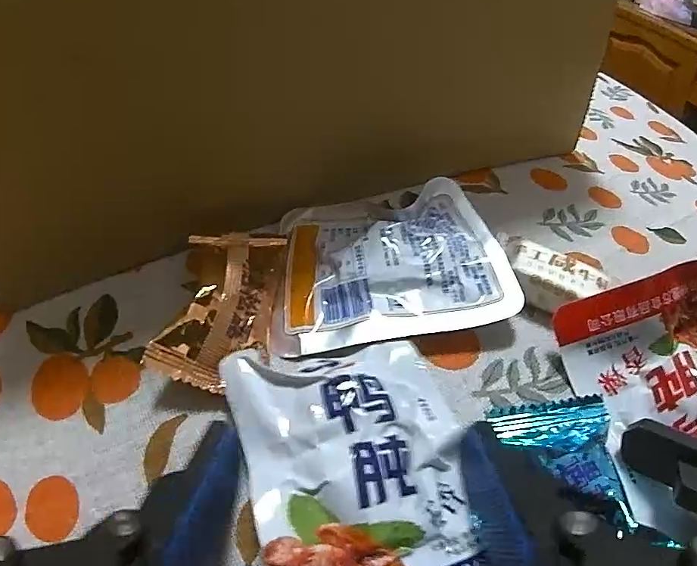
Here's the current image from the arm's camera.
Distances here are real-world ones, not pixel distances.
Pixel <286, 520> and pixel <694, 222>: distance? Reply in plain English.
Close to 250 millimeters.
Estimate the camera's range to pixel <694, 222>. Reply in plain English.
About 205 millimeters.
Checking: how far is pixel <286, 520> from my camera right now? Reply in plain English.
Close to 91 millimeters.
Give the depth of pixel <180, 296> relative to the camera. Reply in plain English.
It's 161 millimeters away.
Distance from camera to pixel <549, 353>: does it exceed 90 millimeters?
Yes
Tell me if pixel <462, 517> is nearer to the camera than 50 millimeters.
No
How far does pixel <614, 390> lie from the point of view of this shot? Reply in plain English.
127 millimeters from the camera.
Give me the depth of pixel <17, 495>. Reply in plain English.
104 millimeters from the camera.
